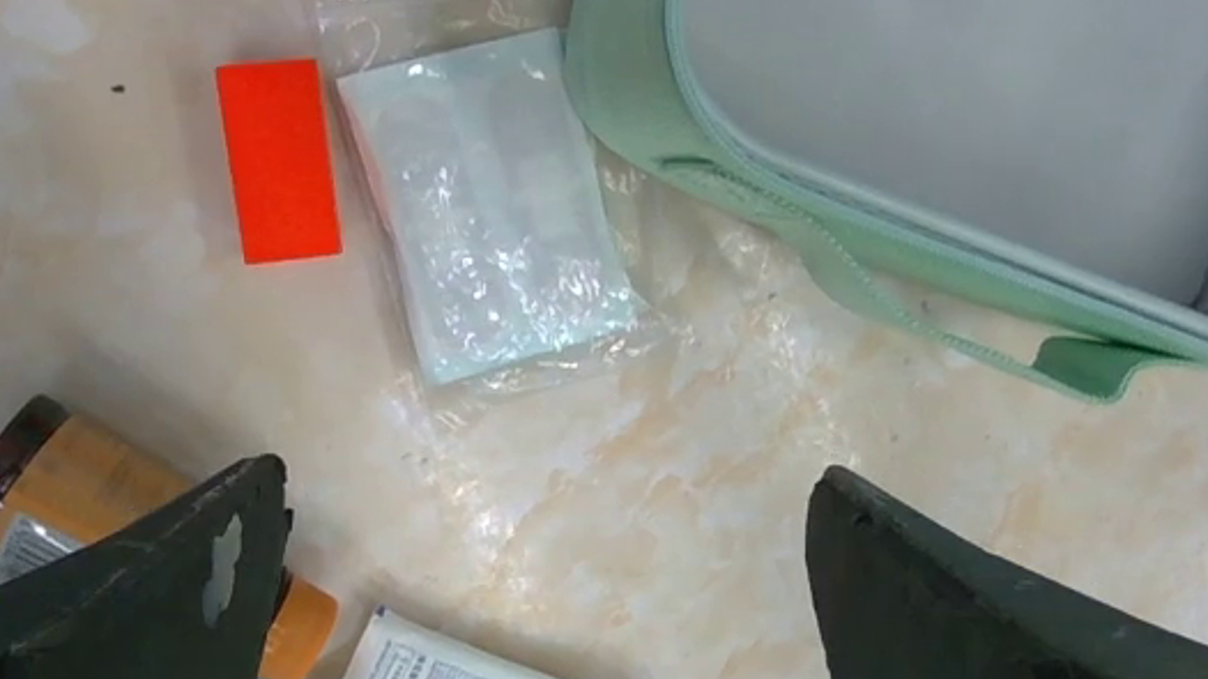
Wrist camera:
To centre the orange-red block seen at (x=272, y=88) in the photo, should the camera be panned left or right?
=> left
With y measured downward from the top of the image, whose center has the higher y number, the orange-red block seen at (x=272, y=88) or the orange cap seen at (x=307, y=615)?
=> the orange cap
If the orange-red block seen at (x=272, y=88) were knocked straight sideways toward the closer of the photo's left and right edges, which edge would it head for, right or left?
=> left
